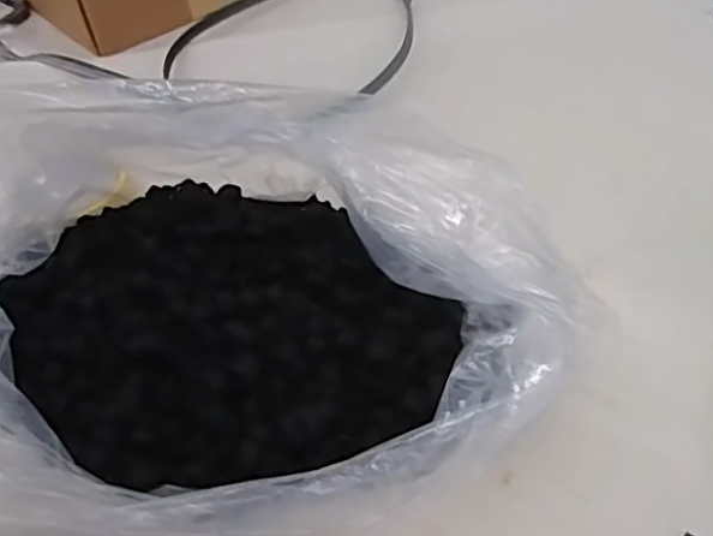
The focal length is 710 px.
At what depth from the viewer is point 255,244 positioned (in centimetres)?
44.9

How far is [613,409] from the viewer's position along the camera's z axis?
37.7 cm

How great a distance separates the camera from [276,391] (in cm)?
37.9

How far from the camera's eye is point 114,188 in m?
0.525

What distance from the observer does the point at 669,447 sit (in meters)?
0.361

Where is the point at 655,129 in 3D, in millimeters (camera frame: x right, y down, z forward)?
(241, -109, 585)

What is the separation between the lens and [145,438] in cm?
36.5

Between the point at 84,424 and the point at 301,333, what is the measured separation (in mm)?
127

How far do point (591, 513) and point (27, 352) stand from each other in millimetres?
315

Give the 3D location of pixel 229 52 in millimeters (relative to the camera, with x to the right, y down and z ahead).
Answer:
(-122, -204, 698)

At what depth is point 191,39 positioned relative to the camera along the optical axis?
2.302ft

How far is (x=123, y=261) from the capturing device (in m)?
0.433

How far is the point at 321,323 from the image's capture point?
0.395 m

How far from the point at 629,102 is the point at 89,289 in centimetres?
45.7

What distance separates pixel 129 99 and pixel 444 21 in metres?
0.397

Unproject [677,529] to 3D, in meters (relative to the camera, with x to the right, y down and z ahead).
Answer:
(0.159, 0.131, 0.346)

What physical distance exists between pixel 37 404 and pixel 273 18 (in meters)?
0.491
